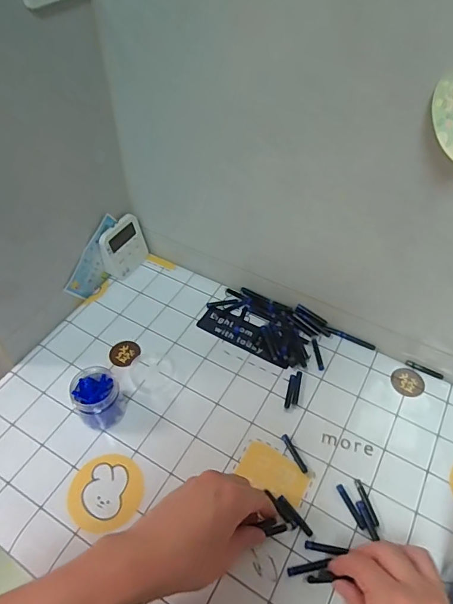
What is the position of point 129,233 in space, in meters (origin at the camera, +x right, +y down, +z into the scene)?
(-0.146, -0.102, 0.649)

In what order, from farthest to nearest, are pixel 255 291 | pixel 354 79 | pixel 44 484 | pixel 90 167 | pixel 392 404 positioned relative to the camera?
pixel 90 167 > pixel 255 291 > pixel 392 404 > pixel 44 484 > pixel 354 79

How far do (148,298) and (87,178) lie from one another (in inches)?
9.46

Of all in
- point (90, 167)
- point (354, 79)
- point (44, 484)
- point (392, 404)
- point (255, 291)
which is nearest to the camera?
point (354, 79)

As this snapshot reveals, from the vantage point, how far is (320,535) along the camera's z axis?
43.4cm

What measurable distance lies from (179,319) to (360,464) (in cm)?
29.7

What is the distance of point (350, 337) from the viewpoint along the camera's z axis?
0.599 meters

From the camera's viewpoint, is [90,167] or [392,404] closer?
[392,404]

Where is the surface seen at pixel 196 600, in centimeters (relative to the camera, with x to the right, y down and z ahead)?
(-2.8, 27.4, 39.7)

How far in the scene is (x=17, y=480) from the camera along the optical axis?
463 mm

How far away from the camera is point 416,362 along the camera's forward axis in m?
0.565

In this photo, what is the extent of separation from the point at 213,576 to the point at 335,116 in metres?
0.427

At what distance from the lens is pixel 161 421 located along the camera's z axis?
0.512 m

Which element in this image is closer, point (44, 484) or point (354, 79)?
point (354, 79)

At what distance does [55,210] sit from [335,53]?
0.484 meters

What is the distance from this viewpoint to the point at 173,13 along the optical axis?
17.34 inches

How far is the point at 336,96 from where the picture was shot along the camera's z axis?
1.367ft

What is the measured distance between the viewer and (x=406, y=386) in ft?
1.802

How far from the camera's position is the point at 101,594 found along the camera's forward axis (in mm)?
304

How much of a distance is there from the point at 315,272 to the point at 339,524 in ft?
0.956

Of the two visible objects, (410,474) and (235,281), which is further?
(235,281)

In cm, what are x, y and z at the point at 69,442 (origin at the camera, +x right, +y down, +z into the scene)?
(-17.7, 15.9, 49.1)

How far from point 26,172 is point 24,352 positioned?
0.272 meters
